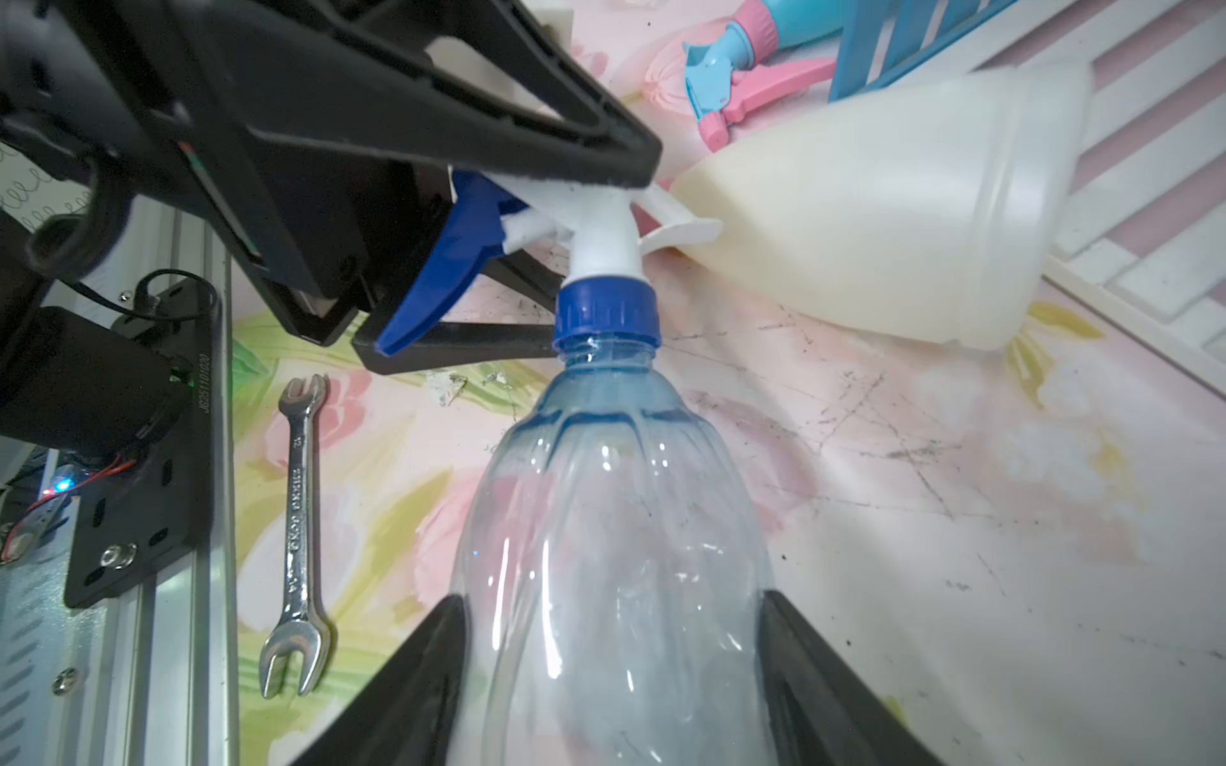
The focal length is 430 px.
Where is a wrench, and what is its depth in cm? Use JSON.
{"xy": [300, 634], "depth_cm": 18.3}
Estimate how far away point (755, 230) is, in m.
0.164
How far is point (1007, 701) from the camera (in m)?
0.129
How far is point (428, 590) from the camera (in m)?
0.184
